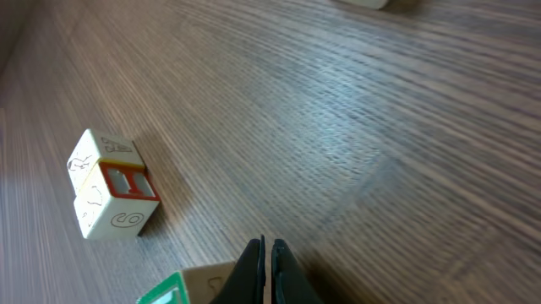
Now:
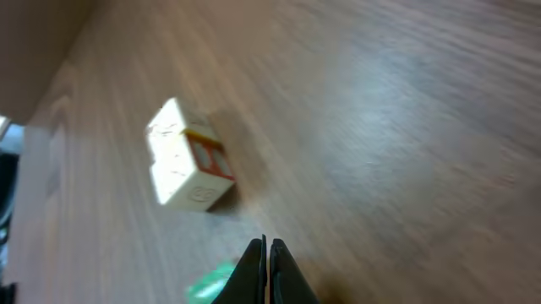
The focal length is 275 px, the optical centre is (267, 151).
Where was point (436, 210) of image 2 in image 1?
[319, 197]
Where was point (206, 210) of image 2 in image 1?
[137, 234]
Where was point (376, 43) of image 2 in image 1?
[262, 52]
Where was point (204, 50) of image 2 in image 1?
[122, 76]
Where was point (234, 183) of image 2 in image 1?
[159, 203]
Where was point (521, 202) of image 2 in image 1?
[377, 177]
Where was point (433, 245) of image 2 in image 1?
[320, 229]
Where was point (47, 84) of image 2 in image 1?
out of view
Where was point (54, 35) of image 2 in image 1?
out of view
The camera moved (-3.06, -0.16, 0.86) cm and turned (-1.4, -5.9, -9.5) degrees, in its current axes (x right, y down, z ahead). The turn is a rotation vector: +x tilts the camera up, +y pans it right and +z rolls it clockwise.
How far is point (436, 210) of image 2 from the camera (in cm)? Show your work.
Match in image 1: (319, 197)
Lens distortion: small
With the camera's turn undone = (319, 197) rotated by (1.4, 5.9, 9.5) degrees = (341, 202)
Disparity in x = 341 - 436 = -95 px
Pixels from centre = 341 - 267 = 74 px
Depth = (focal length × move right - pixels from centre × move ahead) / disparity = (275 × (-3.06) - 74 × 0.86) / (-95) = (-841.5 - 63.64) / (-95) = -905.14 / (-95) = 9.5 cm
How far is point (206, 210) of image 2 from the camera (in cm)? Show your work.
Match in image 1: (137, 234)
Lens distortion: small
With the camera's turn undone = (137, 234) rotated by (1.4, 5.9, 9.5) degrees = (160, 204)
Disparity in x = 160 - 206 = -46 px
Pixels from centre = 160 - 267 = -107 px
Depth = (focal length × move right - pixels from centre × move ahead) / disparity = (275 × (-3.06) - (-107) × 0.86) / (-46) = (-841.5 - (-92.02)) / (-46) = -749.48 / (-46) = 16.3 cm
